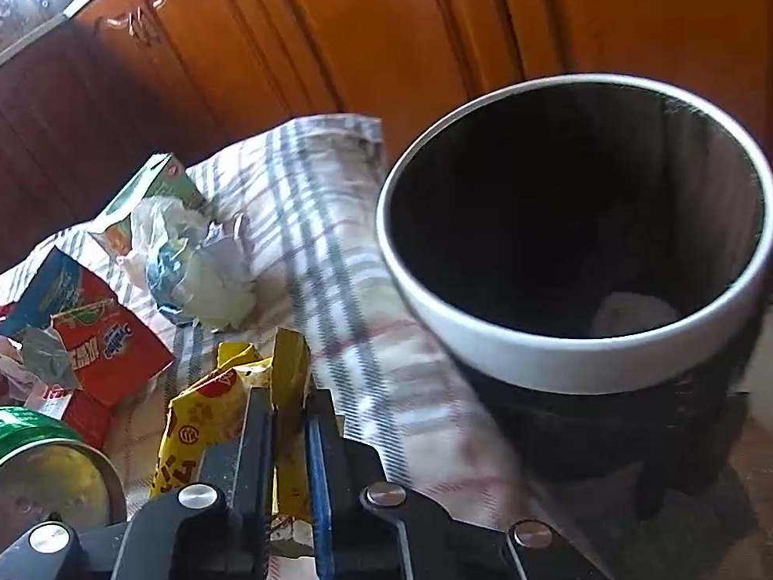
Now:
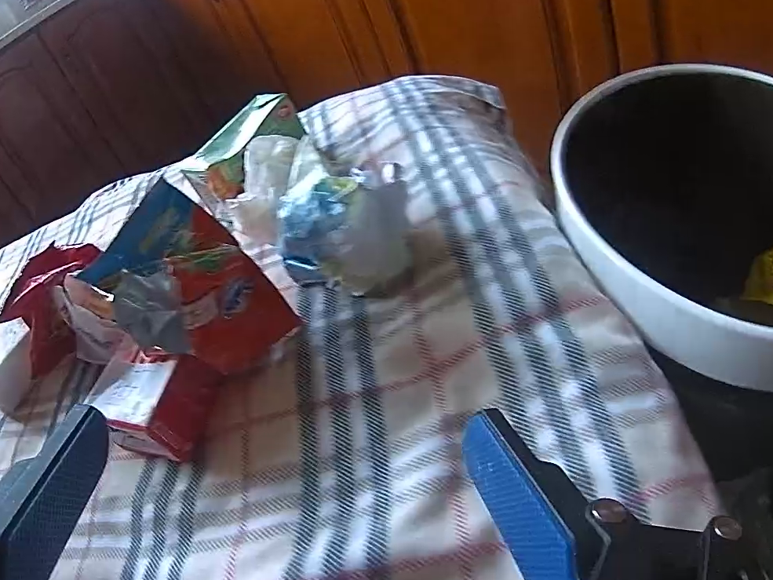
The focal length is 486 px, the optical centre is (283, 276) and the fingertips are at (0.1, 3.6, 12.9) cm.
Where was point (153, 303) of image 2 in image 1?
[59, 349]
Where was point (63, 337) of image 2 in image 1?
out of view
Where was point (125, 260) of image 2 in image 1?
[28, 317]
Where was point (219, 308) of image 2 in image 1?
[100, 351]
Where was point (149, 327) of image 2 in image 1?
[54, 369]
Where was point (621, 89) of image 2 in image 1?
[470, 114]
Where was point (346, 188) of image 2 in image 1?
[181, 249]
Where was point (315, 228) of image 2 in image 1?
[165, 282]
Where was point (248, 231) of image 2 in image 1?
[135, 283]
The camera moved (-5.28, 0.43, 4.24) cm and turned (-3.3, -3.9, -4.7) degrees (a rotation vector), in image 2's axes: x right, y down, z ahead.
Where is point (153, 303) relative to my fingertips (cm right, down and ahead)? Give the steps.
Match in image 1: (59, 349)
Lens distortion: too large to triangulate
Depth ≈ 18.5 cm
Right of the camera ≈ -5.1 cm
Down from the camera ≈ 1.0 cm
Offset = (right, down, depth) - fingertips = (-5.1, 1.0, 18.5) - (0.1, 3.6, 12.9) = (-5.2, -2.6, 5.6) cm
Between the fingers? no
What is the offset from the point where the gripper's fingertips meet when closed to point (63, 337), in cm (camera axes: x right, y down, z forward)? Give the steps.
Match in image 1: out of view, so can't triangulate
Depth ≈ 24.5 cm
Right of the camera ≈ -12.0 cm
Down from the camera ≈ 3.4 cm
Offset = (right, down, depth) - fingertips = (-12.0, 3.4, 24.5) - (0.1, 3.6, 12.9) = (-12.1, -0.2, 11.6) cm
Between the fingers? no
